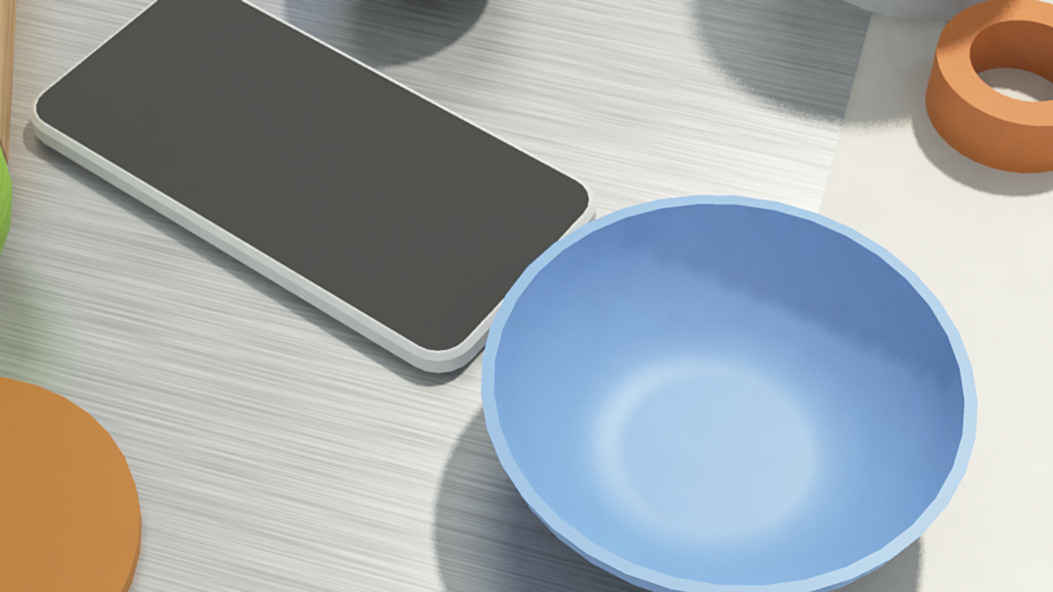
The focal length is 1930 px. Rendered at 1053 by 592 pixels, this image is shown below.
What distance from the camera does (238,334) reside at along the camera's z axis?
495mm

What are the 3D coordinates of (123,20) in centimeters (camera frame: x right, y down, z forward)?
(-11.8, -8.1, 56.7)

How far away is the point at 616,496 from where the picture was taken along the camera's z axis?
46.1 centimetres

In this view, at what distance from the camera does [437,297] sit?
0.49m

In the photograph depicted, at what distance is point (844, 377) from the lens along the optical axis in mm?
477

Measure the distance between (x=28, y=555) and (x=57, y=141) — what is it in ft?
0.43

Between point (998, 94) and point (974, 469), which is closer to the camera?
point (974, 469)

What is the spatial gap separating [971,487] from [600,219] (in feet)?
0.36

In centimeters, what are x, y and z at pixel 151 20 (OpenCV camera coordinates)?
(-10.8, -7.9, 55.5)

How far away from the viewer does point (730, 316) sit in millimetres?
488

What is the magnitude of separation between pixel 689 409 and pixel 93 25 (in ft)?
0.71

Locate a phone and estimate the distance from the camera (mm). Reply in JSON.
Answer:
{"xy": [314, 172], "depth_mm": 519}

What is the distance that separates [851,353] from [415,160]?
13.0 cm

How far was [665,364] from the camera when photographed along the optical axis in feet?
1.59

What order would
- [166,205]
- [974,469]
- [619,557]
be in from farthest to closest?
[166,205] → [974,469] → [619,557]

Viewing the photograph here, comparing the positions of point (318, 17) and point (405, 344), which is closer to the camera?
point (405, 344)

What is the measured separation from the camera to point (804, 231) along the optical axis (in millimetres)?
478

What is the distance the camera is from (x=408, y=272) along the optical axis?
49.8 cm
